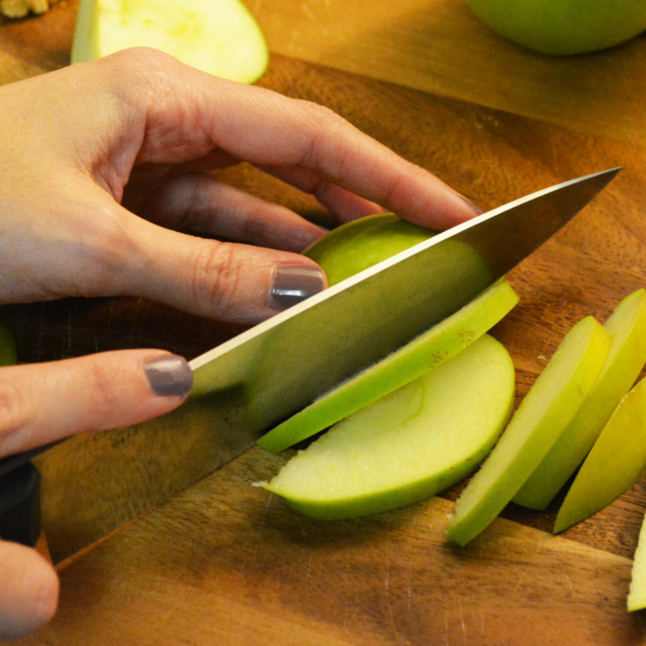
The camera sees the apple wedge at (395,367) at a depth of 36 centimeters.
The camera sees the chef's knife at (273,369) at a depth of 36 centimeters.
